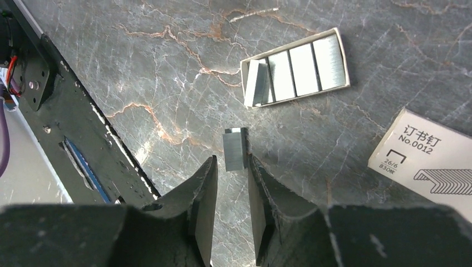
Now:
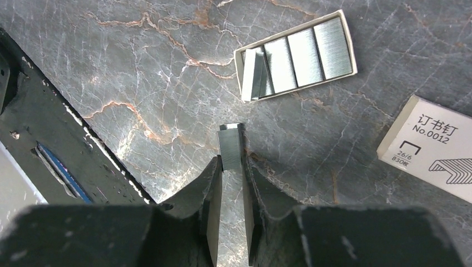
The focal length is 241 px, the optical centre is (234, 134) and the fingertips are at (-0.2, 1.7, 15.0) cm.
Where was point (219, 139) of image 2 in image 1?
[223, 142]
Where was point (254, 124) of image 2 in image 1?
[257, 130]
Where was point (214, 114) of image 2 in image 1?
[221, 118]
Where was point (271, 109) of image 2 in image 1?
[273, 116]
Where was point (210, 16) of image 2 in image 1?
[223, 30]
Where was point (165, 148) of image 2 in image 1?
[175, 148]
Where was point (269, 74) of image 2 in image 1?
[271, 83]
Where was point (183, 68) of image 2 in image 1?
[196, 75]
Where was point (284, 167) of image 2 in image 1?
[282, 171]
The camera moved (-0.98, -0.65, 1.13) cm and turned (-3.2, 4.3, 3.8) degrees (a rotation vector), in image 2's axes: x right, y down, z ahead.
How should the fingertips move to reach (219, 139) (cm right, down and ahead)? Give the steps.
Same point in image 1: (223, 142)
Lens distortion: small
Without the rotation = (223, 142) rotated by (3.2, -4.3, -3.8) degrees = (205, 130)
Disparity in x = 205 - 219 = -14 px
Pixels from centre = 205 - 234 = -29 px
Depth = (focal length * move right - pixels from centre * move ahead) / disparity = (241 * (-0.98) - (-29) * 1.13) / (-14) = (-236.18 - (-32.77)) / (-14) = -203.41 / (-14) = 14.5 cm
Right of the camera = (x - centre x) * depth / focal length = (219 - 234) * 14.5 / 241 = -0.9 cm
Down from the camera = (y - centre y) * depth / focal length = (139 - 134) * 14.5 / 241 = 0.3 cm
Offset = (right, down, depth) - fingertips = (-0.9, 0.3, 14.5) - (-0.2, 1.7, 15.0) = (-0.7, -1.4, -0.5) cm
Would the fingertips close on that exact spot? maybe
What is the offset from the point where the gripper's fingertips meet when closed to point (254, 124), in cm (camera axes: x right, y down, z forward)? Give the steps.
Same point in image 1: (257, 130)
Lens distortion: small
Without the rotation = (257, 130) rotated by (3.2, -4.3, -3.8) degrees = (238, 116)
Disparity in x = 238 - 254 = -16 px
Pixels from centre = 238 - 234 = 4 px
Depth = (focal length * move right - pixels from centre * move ahead) / disparity = (241 * (-0.98) - 4 * 1.13) / (-16) = (-236.18 - 4.52) / (-16) = -240.7 / (-16) = 15.0 cm
Right of the camera = (x - centre x) * depth / focal length = (254 - 234) * 15.0 / 241 = 1.2 cm
Down from the camera = (y - centre y) * depth / focal length = (124 - 134) * 15.0 / 241 = -0.6 cm
Offset = (right, down, depth) - fingertips = (1.2, -0.6, 15.0) - (-0.2, 1.7, 15.0) = (1.4, -2.3, 0.0) cm
Would the fingertips close on that exact spot? no
